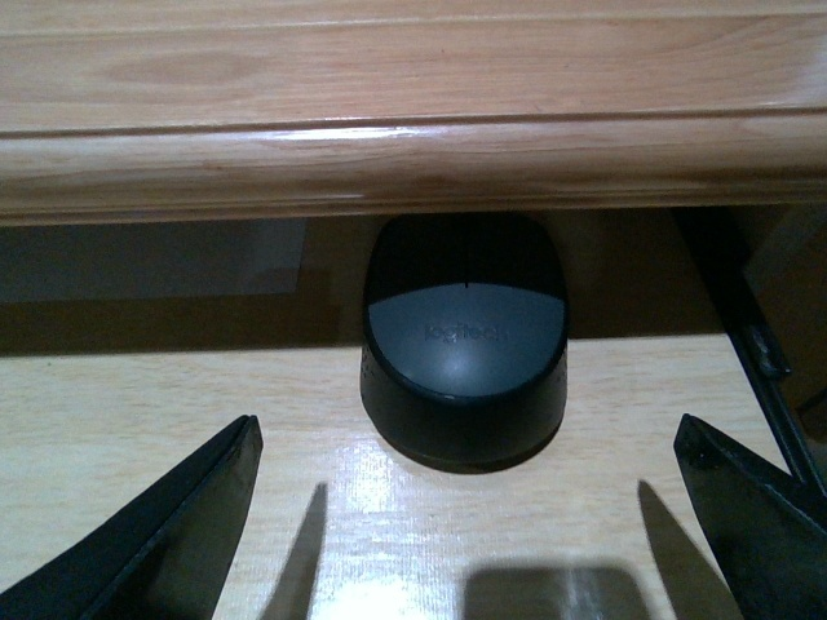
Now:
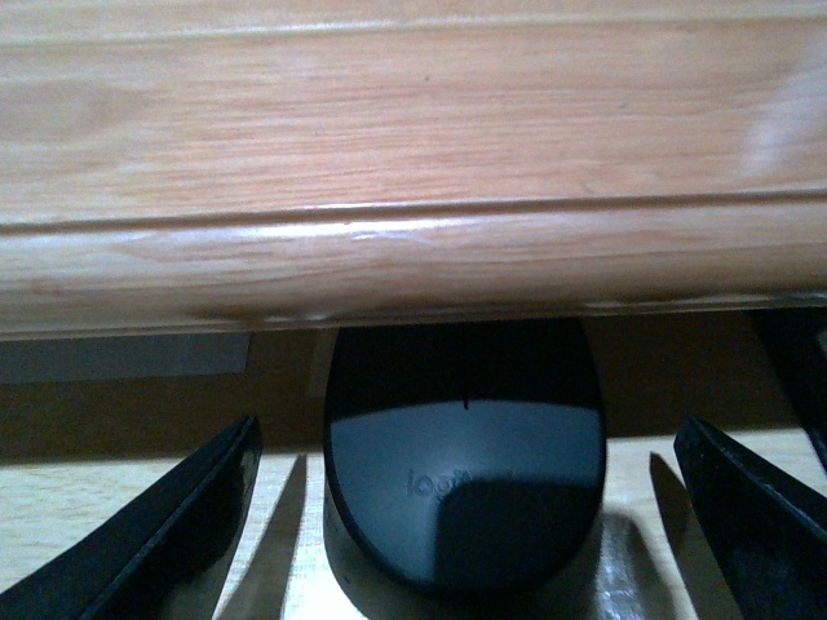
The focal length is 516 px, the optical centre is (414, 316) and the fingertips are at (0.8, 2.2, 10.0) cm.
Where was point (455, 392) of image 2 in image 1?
[459, 277]
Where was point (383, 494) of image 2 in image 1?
[407, 338]
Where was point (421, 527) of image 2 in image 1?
[434, 358]
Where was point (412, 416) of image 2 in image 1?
[428, 294]
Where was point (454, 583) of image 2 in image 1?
[457, 392]
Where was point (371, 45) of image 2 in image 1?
[406, 32]
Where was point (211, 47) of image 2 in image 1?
[302, 32]
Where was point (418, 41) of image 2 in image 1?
[436, 30]
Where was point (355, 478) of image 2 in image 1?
[387, 333]
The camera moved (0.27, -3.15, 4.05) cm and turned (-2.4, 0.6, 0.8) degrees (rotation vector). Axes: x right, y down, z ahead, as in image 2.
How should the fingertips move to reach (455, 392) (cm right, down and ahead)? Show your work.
In image 1: (459, 277)
Lens distortion: small
Corrected for the turn = (459, 277) rotated by (2.4, -0.6, -0.8) degrees = (453, 255)
Disparity in y = 255 - 392 = -137 px
Pixels from centre = 255 - 316 = -61 px
Depth = (focal length × move down - pixels from centre × move ahead) / disparity = (516 × (-3.15) - (-61) × 4.05) / (-137) = (-1625.4 - (-247.05)) / (-137) = -1378.35 / (-137) = 10.1 cm
Right of the camera = (x - centre x) × depth / focal length = (455 - 414) × 10.1 / 516 = 0.8 cm
Down from the camera = (y - centre y) × depth / focal length = (392 - 316) × 10.1 / 516 = 1.5 cm
Offset = (right, down, depth) - fingertips = (0.8, 1.5, 10.1) - (0.8, 2.2, 10.0) = (0.0, -0.7, 0.1) cm
Between the fingers? yes
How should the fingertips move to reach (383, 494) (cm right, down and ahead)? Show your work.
In image 1: (407, 338)
Lens distortion: small
Corrected for the turn = (407, 338) rotated by (2.4, -0.6, -0.8) degrees = (402, 317)
Disparity in y = 317 - 494 = -177 px
Pixels from centre = 317 - 316 = 1 px
Depth = (focal length × move down - pixels from centre × move ahead) / disparity = (516 × (-3.15) - 1 × 4.05) / (-177) = (-1625.4 - 4.05) / (-177) = -1629.45 / (-177) = 9.2 cm
Right of the camera = (x - centre x) × depth / focal length = (383 - 414) × 9.2 / 516 = -0.6 cm
Down from the camera = (y - centre y) × depth / focal length = (494 - 316) × 9.2 / 516 = 3.2 cm
Offset = (right, down, depth) - fingertips = (-0.6, 3.2, 9.2) - (0.8, 2.2, 10.0) = (-1.4, 1.0, -0.8) cm
Between the fingers? yes
